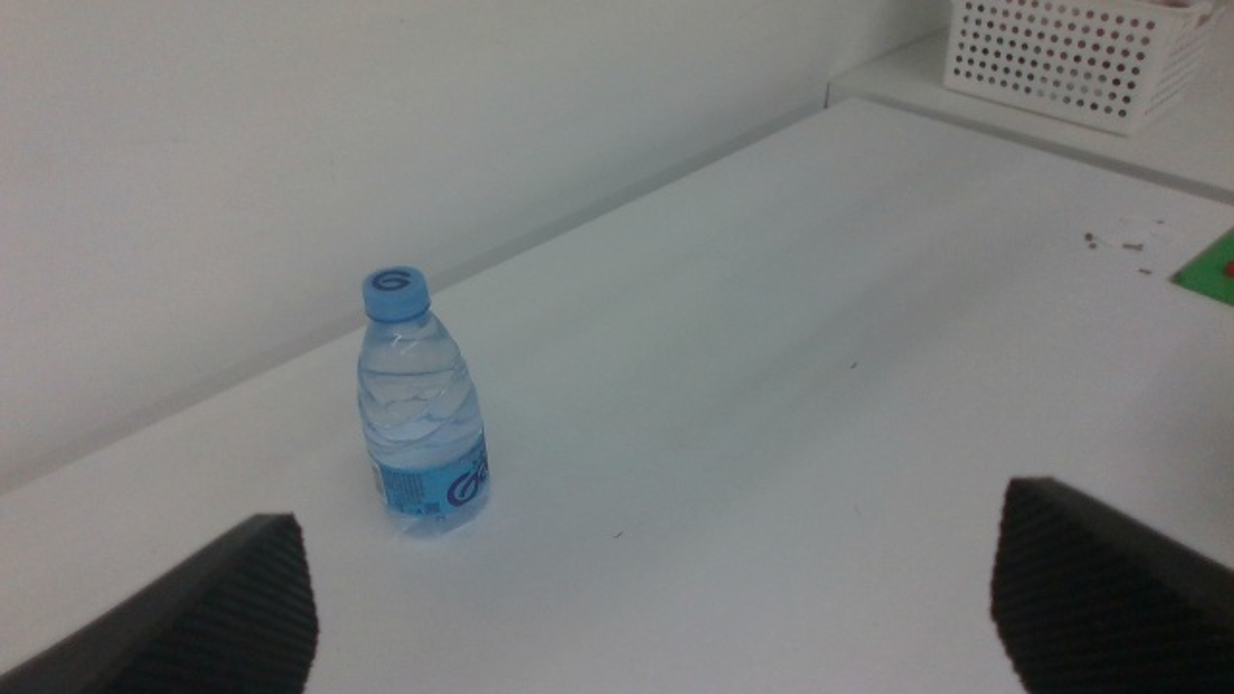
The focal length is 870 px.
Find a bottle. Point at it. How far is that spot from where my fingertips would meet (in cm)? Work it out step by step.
Where the fingertips would meet: pixel (653, 562), depth ≈ 11.9 cm
Bottle: pixel (421, 421), depth ≈ 46.6 cm
Forward = object depth - fingertip depth = 46.6 - 11.9 = 34.7 cm
Right of the fingertips ≈ -11.3 cm
Down from the fingertips ≈ 0.8 cm
Total distance = sqrt(forward^2 + right^2 + down^2) = sqrt(34.7^2 + (-11.3)^2 + 0.8^2) = 36.5 cm
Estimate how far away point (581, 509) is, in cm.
54.1
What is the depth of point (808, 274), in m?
0.73
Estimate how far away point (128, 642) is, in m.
0.08
